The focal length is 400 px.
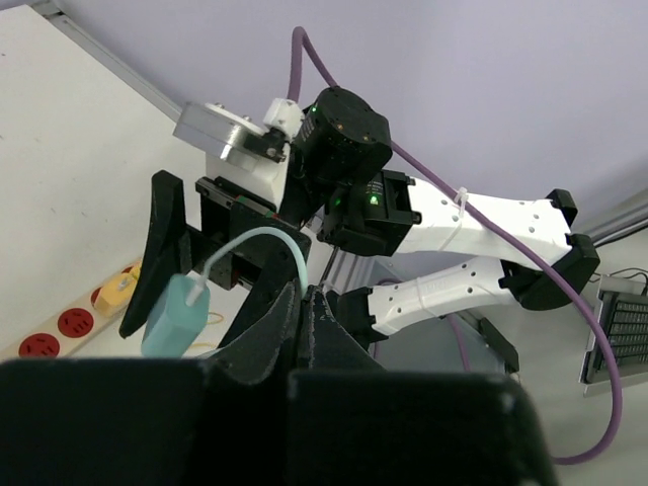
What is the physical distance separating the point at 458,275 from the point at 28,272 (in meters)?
0.551

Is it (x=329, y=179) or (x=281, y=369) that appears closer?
(x=281, y=369)

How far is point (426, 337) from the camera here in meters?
0.880

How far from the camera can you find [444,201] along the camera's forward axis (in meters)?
0.391

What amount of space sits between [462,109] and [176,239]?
536 mm

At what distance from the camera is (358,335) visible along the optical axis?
1.915 feet

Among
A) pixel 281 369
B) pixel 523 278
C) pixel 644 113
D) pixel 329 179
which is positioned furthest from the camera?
pixel 644 113

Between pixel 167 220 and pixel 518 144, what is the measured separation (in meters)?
0.597

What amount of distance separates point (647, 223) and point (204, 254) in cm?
70.0

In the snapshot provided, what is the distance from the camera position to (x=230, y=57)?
0.711 meters

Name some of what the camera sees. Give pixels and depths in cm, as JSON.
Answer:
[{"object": "plug", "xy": [174, 315], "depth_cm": 26.9}]

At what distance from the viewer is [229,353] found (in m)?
0.082

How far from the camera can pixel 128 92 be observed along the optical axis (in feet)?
2.339

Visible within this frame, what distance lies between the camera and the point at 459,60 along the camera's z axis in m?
0.597

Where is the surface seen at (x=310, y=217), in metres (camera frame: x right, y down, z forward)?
(-0.011, -0.024, 0.342)

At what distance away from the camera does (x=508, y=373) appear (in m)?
1.001

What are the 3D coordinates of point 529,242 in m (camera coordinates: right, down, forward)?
(0.210, -0.003, 0.400)

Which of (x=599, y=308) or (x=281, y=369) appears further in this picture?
(x=599, y=308)
